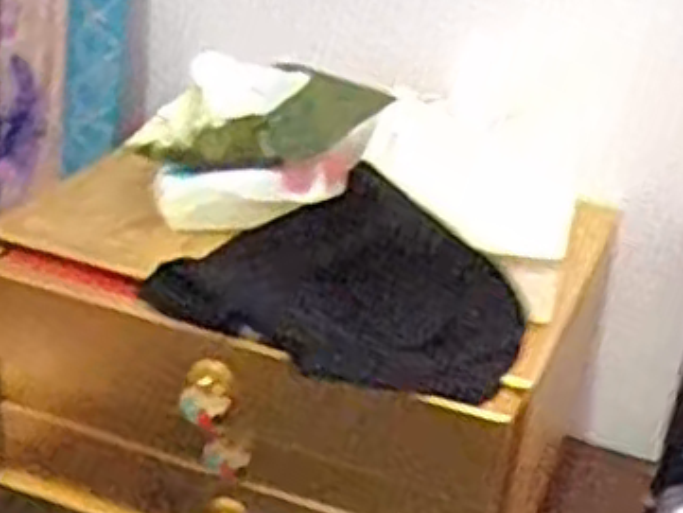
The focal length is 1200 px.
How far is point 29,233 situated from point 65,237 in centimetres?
2.1

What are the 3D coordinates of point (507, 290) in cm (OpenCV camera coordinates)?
(8.1, 1.7, 58.3)

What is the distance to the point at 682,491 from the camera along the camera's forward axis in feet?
2.330

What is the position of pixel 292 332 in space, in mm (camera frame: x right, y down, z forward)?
(-24, 36, 574)

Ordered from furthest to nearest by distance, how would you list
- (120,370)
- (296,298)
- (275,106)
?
(120,370) → (275,106) → (296,298)

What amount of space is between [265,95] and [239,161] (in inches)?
1.53

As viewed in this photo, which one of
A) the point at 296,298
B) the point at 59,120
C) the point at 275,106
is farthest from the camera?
the point at 59,120

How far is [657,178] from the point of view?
2.858 feet

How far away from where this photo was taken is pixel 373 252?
1.919ft

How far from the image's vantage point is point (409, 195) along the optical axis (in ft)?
1.925

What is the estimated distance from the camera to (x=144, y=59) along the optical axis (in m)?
0.825

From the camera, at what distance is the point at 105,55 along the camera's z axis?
810mm

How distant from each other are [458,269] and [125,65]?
34.0 cm

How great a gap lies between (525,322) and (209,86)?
0.237 meters

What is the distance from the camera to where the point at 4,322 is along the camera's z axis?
2.213ft

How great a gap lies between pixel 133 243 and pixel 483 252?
0.218 m

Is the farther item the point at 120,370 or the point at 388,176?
the point at 120,370

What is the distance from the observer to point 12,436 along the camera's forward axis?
2.264 ft

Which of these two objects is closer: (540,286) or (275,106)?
(540,286)

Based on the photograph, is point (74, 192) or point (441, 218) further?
point (74, 192)

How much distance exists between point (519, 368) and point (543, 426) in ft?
0.557

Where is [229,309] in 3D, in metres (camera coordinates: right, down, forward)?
(-0.054, 0.026, 0.585)

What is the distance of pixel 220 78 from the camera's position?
27.12 inches
